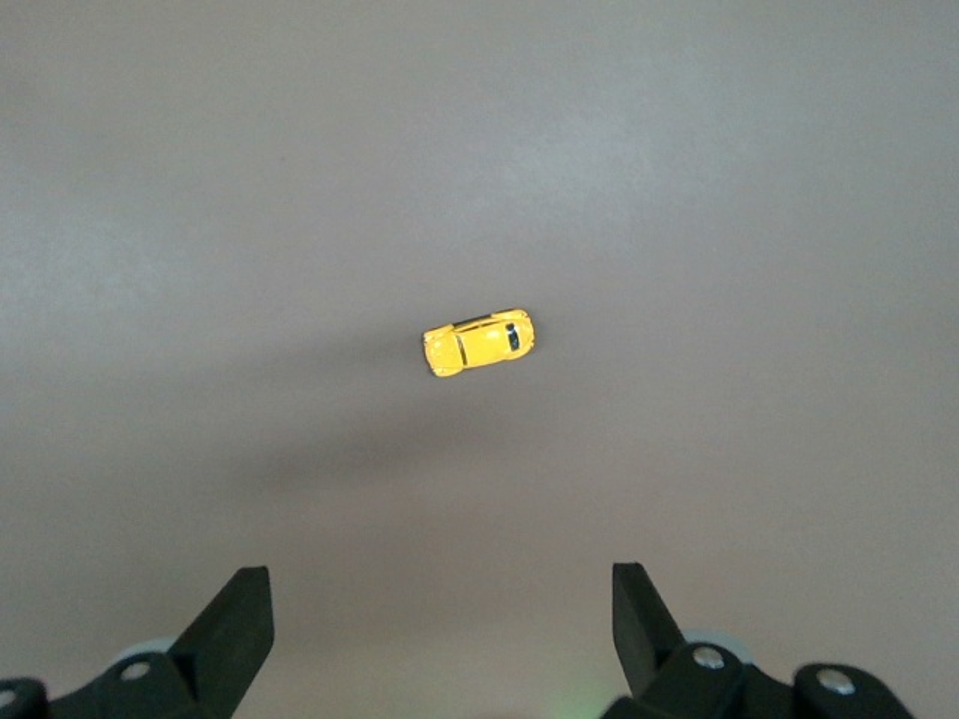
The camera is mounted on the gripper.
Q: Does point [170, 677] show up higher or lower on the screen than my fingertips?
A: In the shot, point [170, 677] appears lower than the fingertips.
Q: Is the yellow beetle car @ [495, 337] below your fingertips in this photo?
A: No.
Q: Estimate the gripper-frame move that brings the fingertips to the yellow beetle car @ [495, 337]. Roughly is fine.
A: I'd say 3 centimeters right, 4 centimeters up and 39 centimeters forward.
